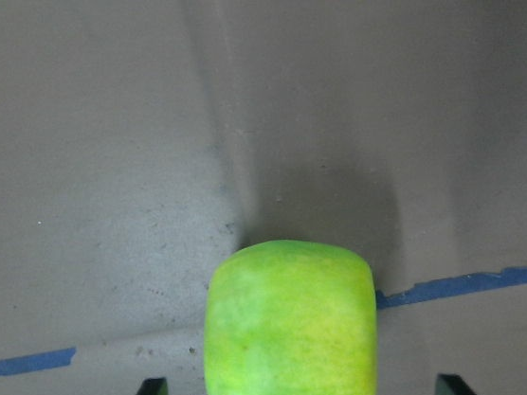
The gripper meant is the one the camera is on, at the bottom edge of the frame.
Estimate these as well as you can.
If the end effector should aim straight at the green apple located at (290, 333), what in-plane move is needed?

0.3 cm to the left, 2.0 cm up

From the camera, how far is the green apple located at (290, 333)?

16.0 cm

